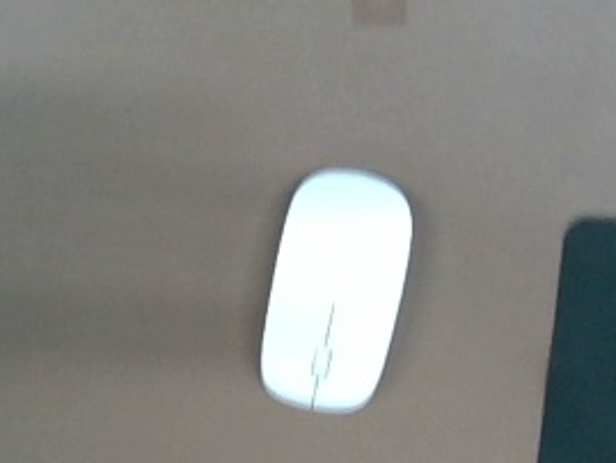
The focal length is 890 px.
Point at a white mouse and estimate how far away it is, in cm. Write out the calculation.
Location: (349, 221)
Endpoints: (316, 409), (358, 169)
Span in the image = sqrt((358 - 316)^2 + (409 - 169)^2) = 244 px
True span ≈ 11.5 cm
Depth = focal length * true span / span in the image = 890 * 11.5 / 244 = 41.9 cm
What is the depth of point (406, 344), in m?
0.431
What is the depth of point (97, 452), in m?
0.441
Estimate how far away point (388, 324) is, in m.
0.409
